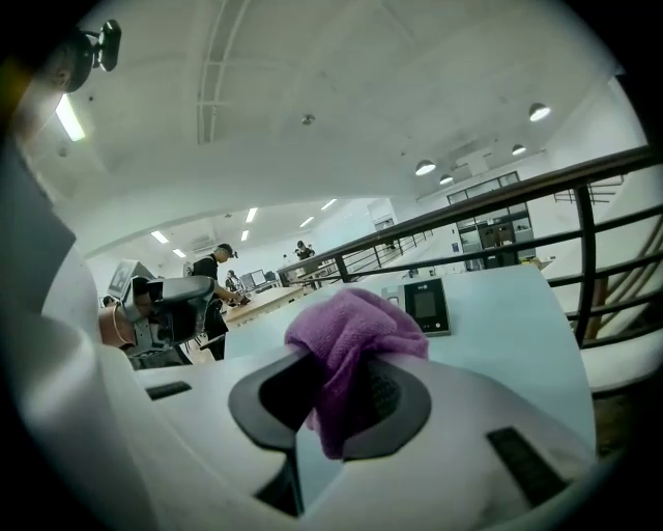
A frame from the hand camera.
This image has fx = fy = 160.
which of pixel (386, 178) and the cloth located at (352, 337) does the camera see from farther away pixel (386, 178)
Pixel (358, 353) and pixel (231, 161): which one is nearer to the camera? pixel (358, 353)
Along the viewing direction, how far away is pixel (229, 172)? roughly 207 cm
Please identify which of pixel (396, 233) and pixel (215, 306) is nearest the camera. pixel (396, 233)
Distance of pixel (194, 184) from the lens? roughly 178 cm
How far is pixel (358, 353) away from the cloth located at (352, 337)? roughly 1 cm
